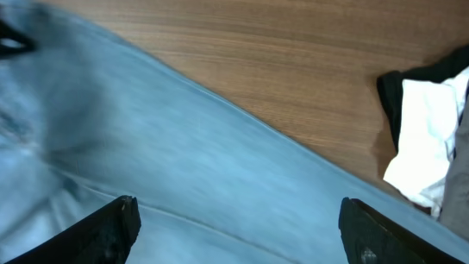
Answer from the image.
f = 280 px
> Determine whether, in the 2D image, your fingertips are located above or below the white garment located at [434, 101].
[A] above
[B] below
[B]
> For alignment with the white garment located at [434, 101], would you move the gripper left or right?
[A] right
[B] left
[A]
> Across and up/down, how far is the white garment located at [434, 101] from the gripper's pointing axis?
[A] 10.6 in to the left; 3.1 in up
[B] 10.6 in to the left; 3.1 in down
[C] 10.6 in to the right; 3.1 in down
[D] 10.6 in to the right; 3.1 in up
[C]
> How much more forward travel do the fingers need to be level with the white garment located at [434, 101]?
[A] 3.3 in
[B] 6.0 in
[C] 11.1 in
[C]
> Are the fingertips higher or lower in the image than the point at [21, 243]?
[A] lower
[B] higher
[B]
